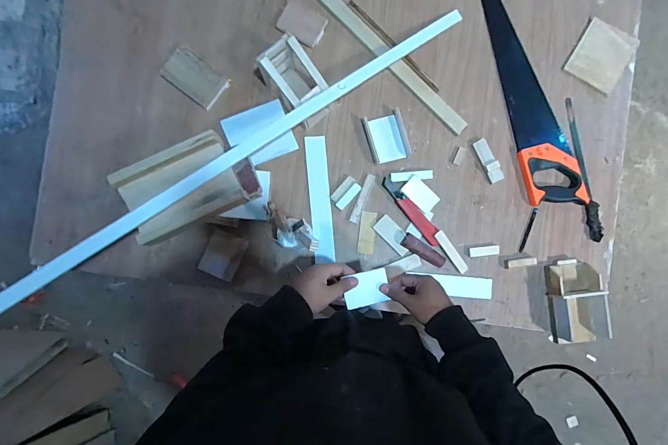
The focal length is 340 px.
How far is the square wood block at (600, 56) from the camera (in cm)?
73.6
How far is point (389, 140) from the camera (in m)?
0.70
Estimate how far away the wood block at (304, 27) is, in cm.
71.4
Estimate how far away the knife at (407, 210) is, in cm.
71.2
